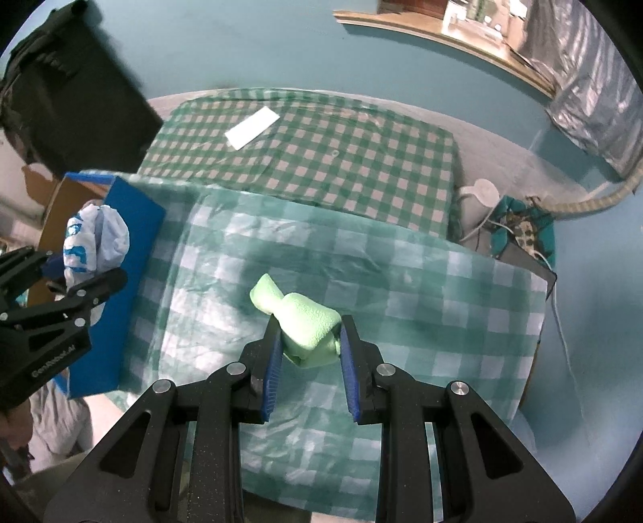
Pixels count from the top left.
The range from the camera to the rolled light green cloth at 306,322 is 10.3 cm.
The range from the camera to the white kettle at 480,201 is 72.0 cm.
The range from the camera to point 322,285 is 27.5 cm.
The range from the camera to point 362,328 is 25.8 cm.
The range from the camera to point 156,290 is 29.7 cm.
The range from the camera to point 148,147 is 102.8 cm.
